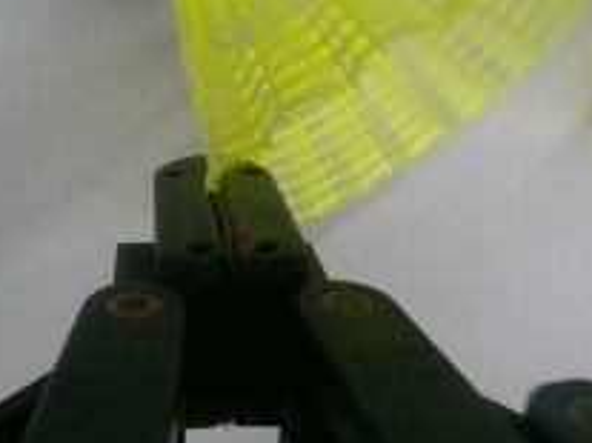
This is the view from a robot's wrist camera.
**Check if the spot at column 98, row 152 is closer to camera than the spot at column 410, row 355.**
No

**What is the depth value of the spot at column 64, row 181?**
About 142 millimeters

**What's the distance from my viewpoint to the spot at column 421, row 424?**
About 63 millimeters

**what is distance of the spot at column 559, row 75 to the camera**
About 186 millimeters

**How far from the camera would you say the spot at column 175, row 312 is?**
About 78 millimeters

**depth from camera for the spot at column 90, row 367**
About 65 millimeters

